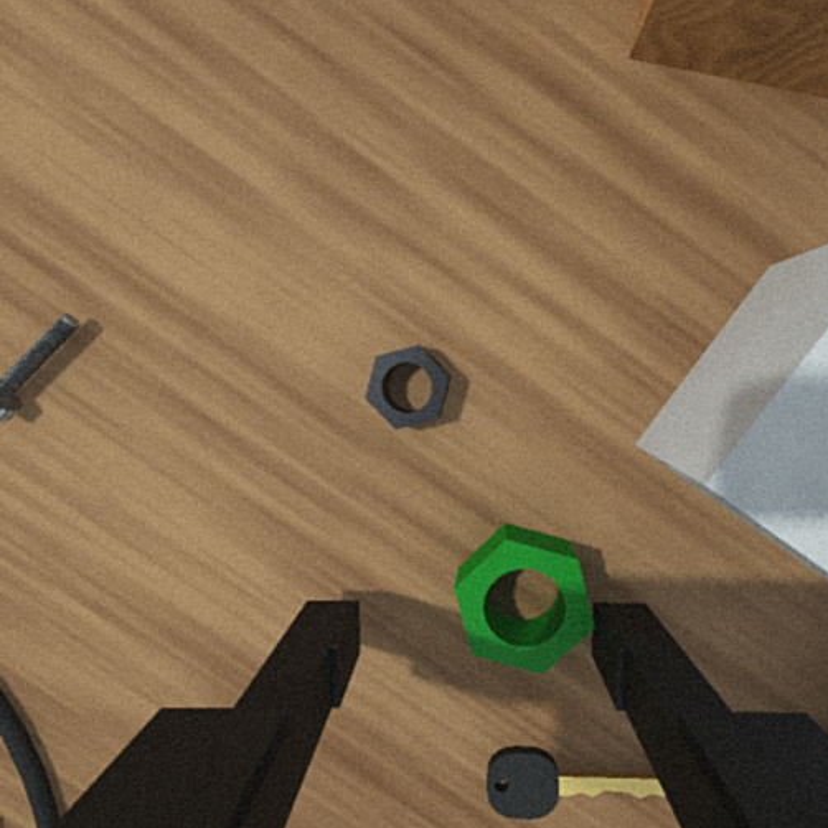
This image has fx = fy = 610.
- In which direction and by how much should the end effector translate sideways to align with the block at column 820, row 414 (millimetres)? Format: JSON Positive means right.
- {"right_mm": 58}
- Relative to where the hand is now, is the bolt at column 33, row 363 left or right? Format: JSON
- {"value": "left"}
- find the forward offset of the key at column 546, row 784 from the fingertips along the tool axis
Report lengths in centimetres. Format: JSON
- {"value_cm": 0.5}
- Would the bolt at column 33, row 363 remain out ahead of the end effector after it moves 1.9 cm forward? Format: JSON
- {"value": false}
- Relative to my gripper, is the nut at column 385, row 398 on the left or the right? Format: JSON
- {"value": "left"}
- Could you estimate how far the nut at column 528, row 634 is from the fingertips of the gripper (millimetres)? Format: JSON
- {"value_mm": 14}
